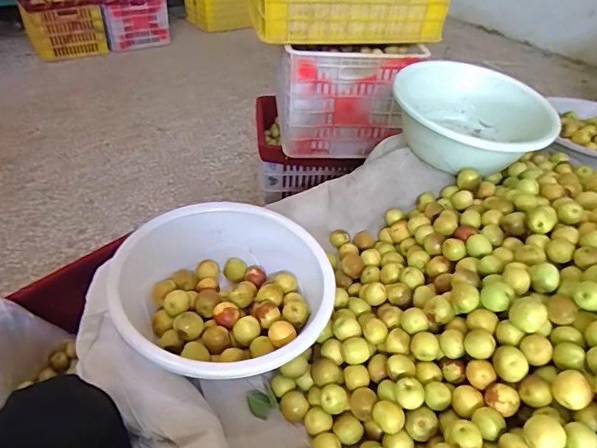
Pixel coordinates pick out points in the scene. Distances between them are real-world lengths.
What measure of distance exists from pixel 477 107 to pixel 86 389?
867mm

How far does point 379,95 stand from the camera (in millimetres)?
1121

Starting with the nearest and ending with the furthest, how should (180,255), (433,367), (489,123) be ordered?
(433,367)
(180,255)
(489,123)

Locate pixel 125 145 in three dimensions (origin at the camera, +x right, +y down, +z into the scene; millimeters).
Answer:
(-683, -310, 1756)

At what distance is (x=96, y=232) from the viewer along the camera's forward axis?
133.4 cm

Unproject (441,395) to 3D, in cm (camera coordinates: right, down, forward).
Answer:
(15.9, 19.1, 49.5)

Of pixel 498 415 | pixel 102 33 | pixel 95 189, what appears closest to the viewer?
pixel 498 415

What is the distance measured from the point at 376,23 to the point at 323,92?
207mm

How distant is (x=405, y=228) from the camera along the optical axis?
0.748 metres

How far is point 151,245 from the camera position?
64.7 cm

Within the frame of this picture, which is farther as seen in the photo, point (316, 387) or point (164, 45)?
point (164, 45)

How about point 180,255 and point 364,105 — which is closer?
point 180,255

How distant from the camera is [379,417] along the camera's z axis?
0.499 metres

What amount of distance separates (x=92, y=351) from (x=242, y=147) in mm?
1306

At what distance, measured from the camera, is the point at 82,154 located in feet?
5.457

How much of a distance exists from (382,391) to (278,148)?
852 millimetres

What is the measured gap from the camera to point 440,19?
1130mm

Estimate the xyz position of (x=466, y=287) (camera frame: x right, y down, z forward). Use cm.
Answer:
(21.1, 7.9, 56.0)

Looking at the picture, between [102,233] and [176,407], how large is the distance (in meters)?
0.974

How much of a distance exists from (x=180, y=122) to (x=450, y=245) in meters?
1.537

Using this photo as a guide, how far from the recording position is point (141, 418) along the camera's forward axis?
50.9 cm

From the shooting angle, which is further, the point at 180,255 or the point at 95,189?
the point at 95,189

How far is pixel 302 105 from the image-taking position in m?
1.118
